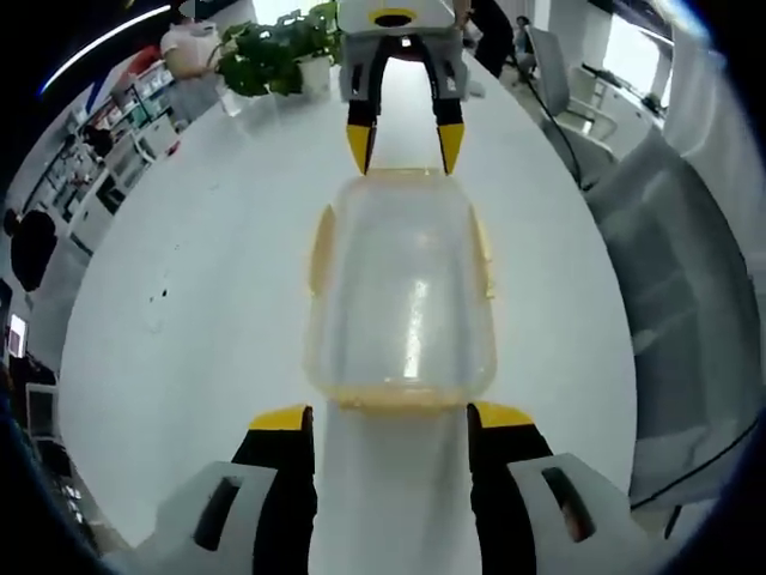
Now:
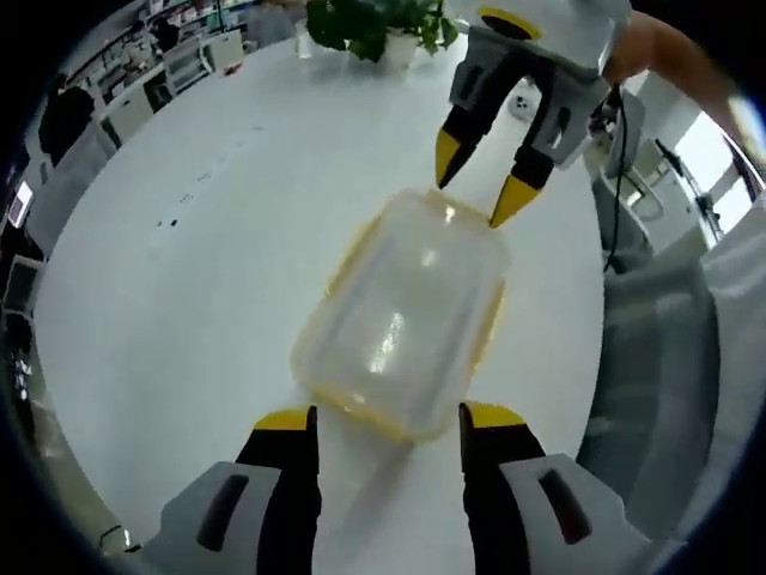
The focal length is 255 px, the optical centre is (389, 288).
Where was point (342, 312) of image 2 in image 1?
[343, 306]
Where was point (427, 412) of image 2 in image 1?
[465, 370]
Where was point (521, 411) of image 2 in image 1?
[559, 334]
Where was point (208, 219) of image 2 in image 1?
[194, 278]
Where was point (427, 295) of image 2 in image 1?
[418, 260]
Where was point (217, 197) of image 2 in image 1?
[195, 256]
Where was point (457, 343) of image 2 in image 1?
[465, 292]
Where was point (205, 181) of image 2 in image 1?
[180, 249]
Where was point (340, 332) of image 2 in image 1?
[347, 325]
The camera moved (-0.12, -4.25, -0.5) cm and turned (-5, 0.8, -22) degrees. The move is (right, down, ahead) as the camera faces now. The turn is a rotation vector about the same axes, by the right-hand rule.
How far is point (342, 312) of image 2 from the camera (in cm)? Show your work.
In image 1: (343, 306)
Lens distortion: small
Without the rotation = (343, 306) rotated by (5, -0.8, 22) degrees = (340, 265)
Parallax in y = 265 - 312 = -47 px
Pixels from centre = 265 - 288 = -23 px
Depth = (focal length × move down - pixels from centre × move ahead) / parallax = (255 × (-4.25) - (-23) × (-0.5)) / (-47) = (-1083.75 - 11.5) / (-47) = -1095.25 / (-47) = 23.3 cm
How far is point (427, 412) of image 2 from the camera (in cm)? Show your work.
In image 1: (465, 370)
Lens distortion: too large to triangulate
Estimated depth ≈ 20.5 cm
